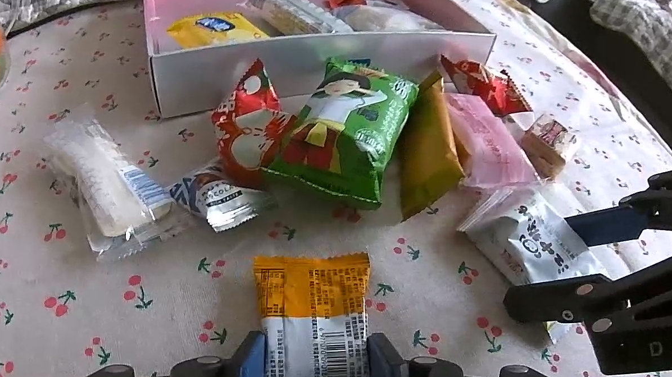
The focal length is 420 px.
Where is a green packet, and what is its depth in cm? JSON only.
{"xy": [336, 148], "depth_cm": 17.8}
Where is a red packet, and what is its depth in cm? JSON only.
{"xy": [471, 78], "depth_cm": 25.3}
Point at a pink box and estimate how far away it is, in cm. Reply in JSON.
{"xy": [193, 80], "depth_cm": 22.8}
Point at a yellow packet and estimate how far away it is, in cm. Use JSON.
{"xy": [312, 300], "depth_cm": 15.7}
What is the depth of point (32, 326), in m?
0.162
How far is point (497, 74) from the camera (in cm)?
26.3
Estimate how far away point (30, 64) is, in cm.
28.7
